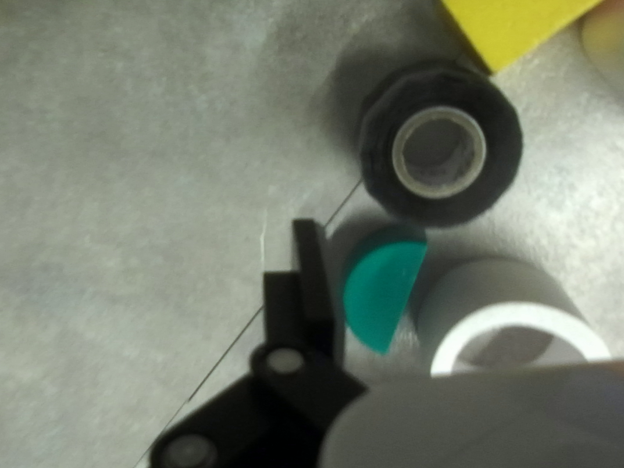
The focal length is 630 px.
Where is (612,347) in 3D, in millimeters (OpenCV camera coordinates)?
(129, 49, 279)

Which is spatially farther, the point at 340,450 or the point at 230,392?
the point at 230,392

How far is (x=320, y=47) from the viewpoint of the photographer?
23.8 centimetres

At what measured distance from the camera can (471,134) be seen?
0.717ft

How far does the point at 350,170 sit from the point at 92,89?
0.354ft

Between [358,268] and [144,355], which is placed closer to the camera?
[358,268]

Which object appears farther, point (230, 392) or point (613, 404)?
point (230, 392)

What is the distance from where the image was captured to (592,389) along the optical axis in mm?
82

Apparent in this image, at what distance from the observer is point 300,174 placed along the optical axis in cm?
25.4

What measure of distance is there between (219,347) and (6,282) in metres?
0.101

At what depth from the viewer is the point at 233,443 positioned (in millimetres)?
100

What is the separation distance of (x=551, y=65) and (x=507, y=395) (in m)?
0.188

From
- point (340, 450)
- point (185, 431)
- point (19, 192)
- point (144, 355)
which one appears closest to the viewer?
point (340, 450)

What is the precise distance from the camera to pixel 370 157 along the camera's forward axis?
8.70 inches

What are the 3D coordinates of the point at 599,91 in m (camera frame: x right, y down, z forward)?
(0.107, -0.053, 0.241)

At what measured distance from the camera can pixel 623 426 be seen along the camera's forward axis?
0.077 meters

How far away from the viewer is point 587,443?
75 mm

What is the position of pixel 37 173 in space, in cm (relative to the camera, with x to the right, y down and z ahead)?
(-11.6, -2.5, 25.7)

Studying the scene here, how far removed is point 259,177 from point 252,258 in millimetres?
36

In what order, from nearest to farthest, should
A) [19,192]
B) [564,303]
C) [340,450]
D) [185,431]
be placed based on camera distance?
[340,450]
[185,431]
[564,303]
[19,192]

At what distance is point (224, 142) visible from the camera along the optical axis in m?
0.251

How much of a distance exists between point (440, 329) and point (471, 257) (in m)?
0.040

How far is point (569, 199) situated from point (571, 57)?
0.179 feet
